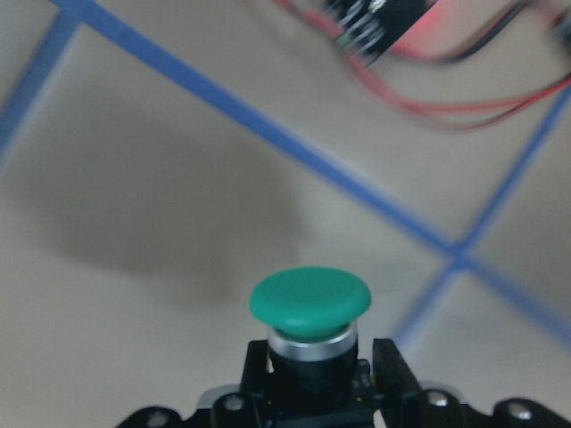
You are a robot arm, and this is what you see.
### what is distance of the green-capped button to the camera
Around 13.6cm.

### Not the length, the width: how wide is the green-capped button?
Around 4.1cm.

